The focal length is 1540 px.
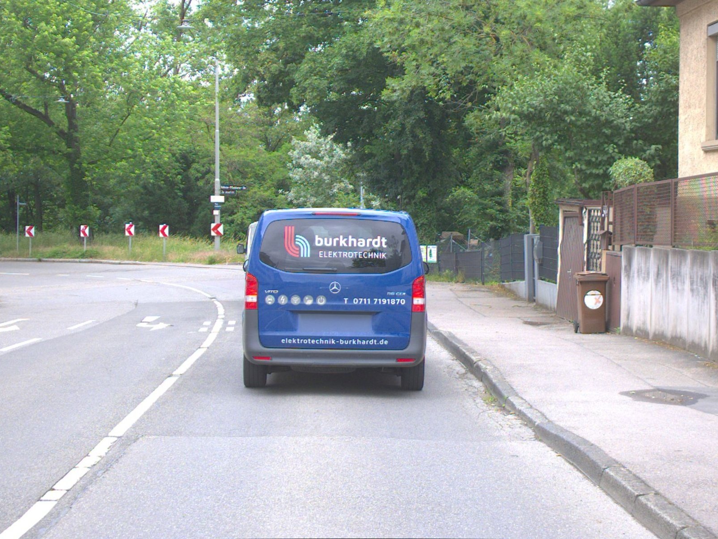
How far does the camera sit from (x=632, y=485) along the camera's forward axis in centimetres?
897

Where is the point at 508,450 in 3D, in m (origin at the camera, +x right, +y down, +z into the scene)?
(1.12, 1.35, 11.55)

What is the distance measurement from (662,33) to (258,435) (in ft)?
62.8

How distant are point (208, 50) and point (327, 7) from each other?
1078 inches

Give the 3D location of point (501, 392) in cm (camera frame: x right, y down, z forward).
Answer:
(146, 124, 1570)

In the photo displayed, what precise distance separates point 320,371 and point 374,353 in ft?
1.79

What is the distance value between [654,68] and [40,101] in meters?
48.7

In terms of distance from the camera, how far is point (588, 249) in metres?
26.6

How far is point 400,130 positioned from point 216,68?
30.9 m

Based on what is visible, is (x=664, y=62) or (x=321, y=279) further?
(x=664, y=62)

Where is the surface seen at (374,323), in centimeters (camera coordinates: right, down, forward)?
(14, 51, 1447)

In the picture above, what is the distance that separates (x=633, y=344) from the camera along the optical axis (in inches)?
779

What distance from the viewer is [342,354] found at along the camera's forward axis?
14.6 meters

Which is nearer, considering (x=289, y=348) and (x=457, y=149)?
(x=289, y=348)

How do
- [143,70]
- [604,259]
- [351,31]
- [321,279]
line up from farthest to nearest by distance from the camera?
[143,70] > [351,31] > [604,259] > [321,279]

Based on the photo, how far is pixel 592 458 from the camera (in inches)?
404

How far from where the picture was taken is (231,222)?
64.0 metres

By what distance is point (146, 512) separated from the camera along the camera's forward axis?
866 centimetres

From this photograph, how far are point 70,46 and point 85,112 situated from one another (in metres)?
6.31

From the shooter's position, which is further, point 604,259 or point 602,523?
point 604,259

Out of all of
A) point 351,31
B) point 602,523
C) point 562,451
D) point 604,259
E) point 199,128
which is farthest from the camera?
point 199,128

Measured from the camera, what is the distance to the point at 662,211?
20814 millimetres

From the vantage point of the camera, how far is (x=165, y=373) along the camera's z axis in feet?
57.0
